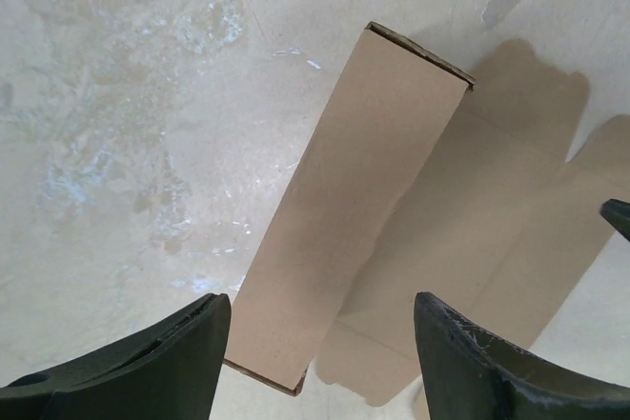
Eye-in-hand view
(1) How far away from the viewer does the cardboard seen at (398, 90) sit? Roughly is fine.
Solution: roughly 0.17m
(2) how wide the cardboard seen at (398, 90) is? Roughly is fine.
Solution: roughly 0.05m
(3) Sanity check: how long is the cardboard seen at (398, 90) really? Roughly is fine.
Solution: roughly 0.18m
